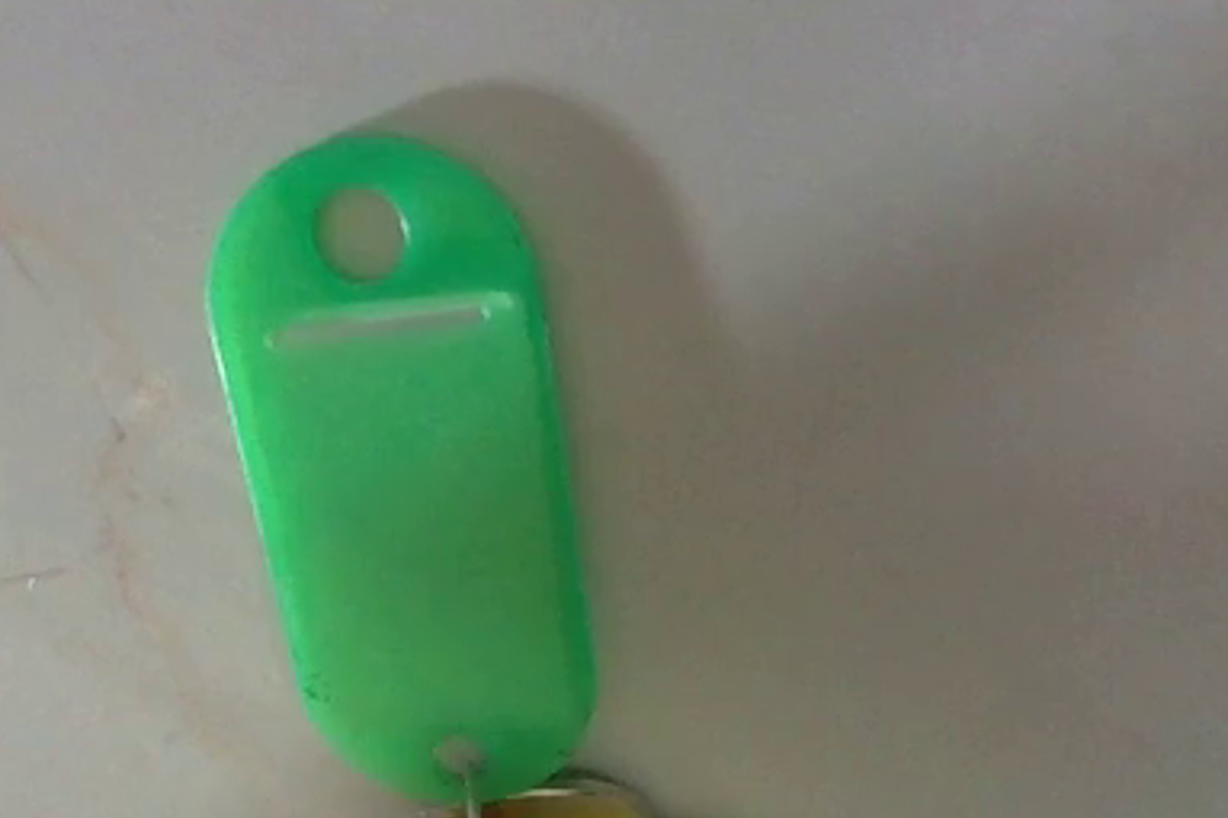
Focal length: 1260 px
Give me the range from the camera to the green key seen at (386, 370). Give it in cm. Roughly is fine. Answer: That's 8 cm.
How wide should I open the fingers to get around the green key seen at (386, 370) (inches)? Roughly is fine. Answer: Maybe 1 in.
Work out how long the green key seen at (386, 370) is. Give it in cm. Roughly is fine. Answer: I'd put the green key seen at (386, 370) at 5 cm.
